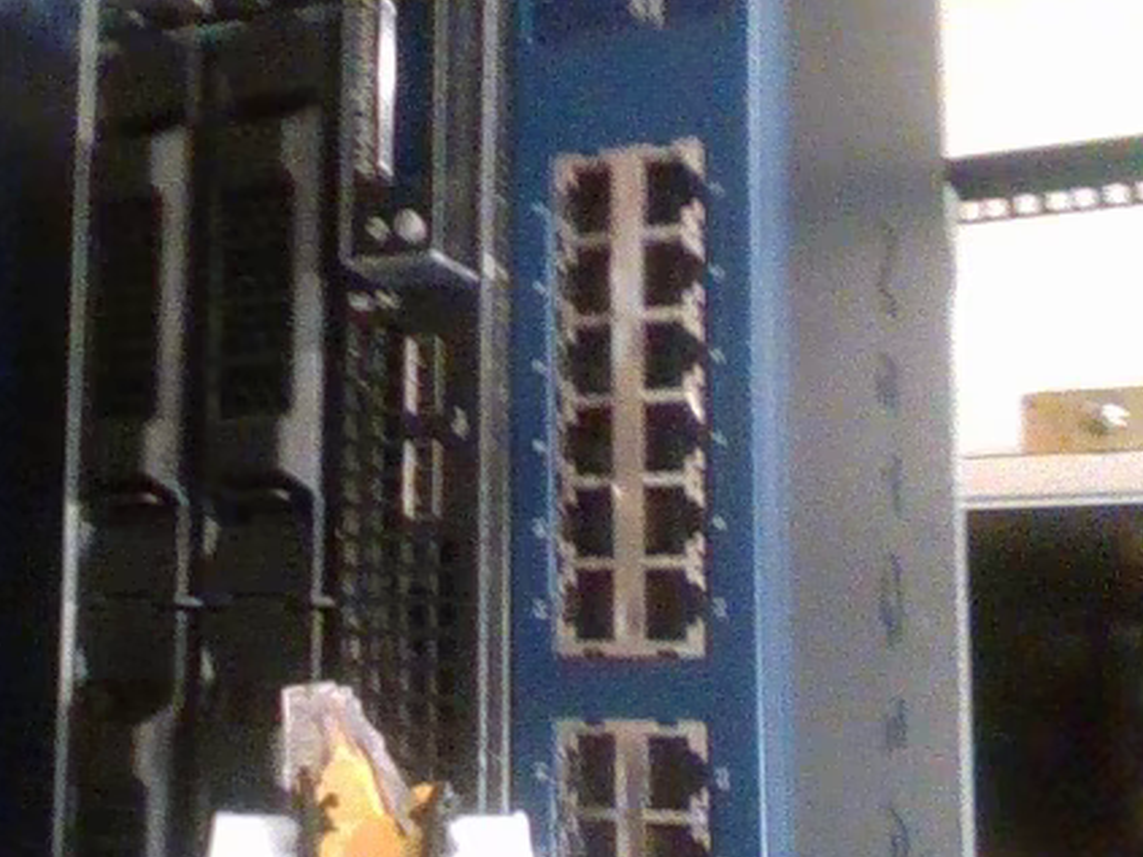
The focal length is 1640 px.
Q: Give me the width of the network switch, please. [centimetres]
A: It measures about 2.6 centimetres.
Q: Estimate the physical length of the network switch from the picture. [centimetres]
A: It's 8.8 centimetres long.
